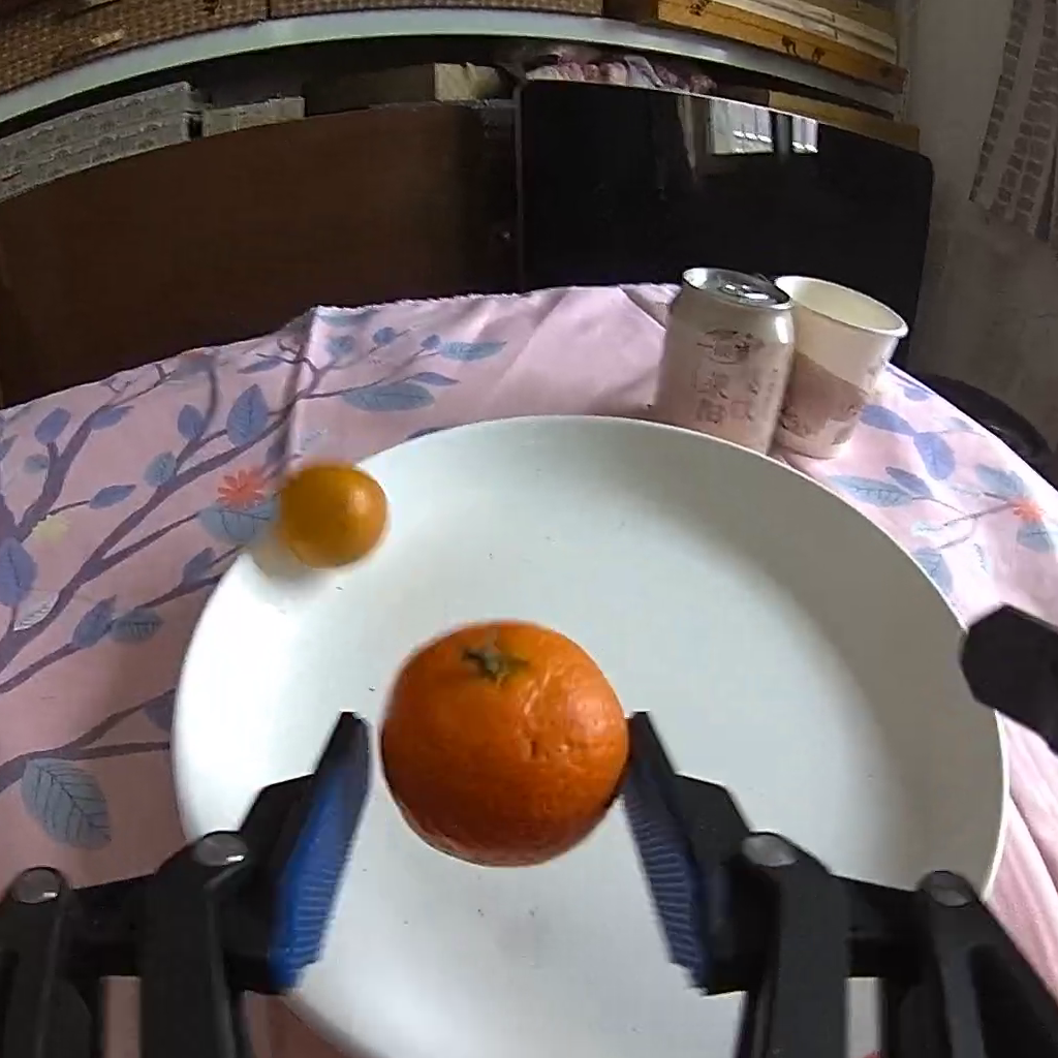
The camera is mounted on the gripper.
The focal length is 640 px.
Q1. Estimate the smaller orange fruit located at (332, 510)'s real width, not how big it looks in the image. Give it in mm.
A1. 36

Q2. Need the closer of the white plate and the smaller orange fruit located at (332, 510) to the camera.
A2. smaller orange fruit

